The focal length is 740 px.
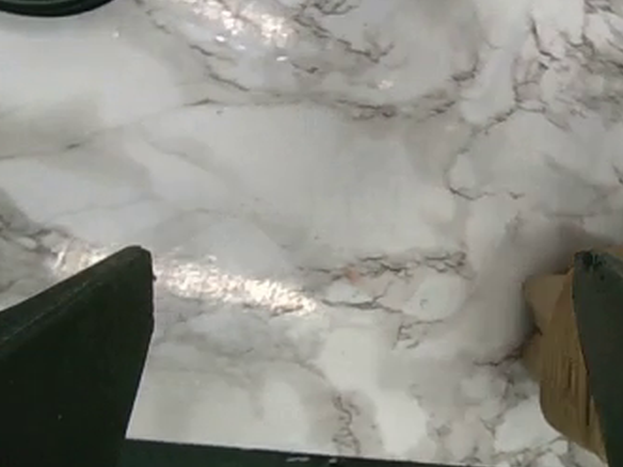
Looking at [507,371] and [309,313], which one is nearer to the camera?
[309,313]

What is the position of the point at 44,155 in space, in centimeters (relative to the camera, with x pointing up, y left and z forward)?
(2.9, 9.8, 28.2)

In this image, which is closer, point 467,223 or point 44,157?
point 44,157

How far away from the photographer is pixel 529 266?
0.418 m

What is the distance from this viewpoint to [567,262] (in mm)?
432

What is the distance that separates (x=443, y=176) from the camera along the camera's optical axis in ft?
1.219

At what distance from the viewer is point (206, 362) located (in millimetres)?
338

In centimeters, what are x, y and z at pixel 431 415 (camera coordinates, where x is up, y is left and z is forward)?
(-10.0, -6.8, 41.3)

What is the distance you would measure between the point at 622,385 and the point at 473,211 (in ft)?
0.905

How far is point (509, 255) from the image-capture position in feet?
1.340

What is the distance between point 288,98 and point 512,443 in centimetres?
26.5

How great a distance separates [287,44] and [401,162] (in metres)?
0.084

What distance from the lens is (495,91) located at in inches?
14.67

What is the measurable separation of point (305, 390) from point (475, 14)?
0.203 metres

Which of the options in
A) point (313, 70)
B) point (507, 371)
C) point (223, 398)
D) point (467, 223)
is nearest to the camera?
point (313, 70)

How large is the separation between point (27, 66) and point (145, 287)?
0.511 feet

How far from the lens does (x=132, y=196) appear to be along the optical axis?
0.302 m

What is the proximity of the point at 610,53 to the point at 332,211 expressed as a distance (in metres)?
0.196

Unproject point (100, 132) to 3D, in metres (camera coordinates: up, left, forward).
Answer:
(0.039, 0.080, 0.289)

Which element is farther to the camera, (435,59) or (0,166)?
(435,59)

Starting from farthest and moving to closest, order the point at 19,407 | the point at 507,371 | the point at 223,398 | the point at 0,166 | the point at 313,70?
the point at 507,371 > the point at 223,398 > the point at 313,70 > the point at 0,166 > the point at 19,407

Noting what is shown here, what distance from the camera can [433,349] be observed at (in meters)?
0.400

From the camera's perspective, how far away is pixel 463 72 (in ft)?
1.180
